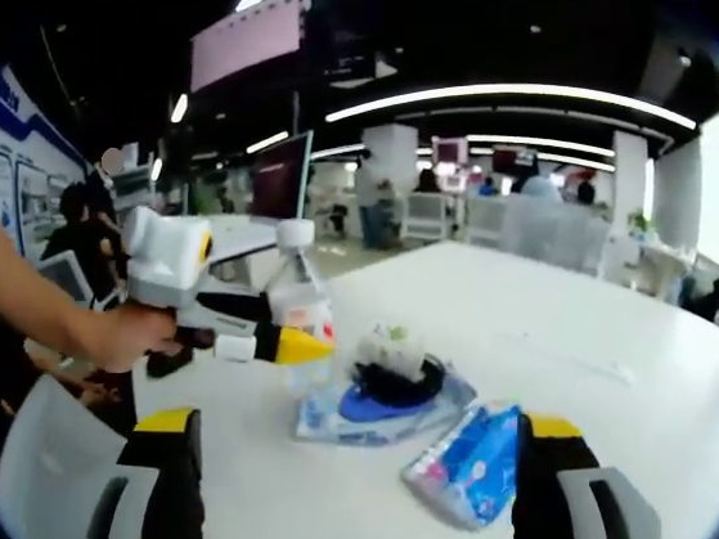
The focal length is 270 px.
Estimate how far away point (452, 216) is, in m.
3.13
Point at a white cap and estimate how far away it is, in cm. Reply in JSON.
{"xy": [295, 233], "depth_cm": 21.2}
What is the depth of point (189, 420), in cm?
8.5
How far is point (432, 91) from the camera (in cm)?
328.1
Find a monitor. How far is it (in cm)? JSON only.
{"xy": [281, 165], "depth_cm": 65.3}
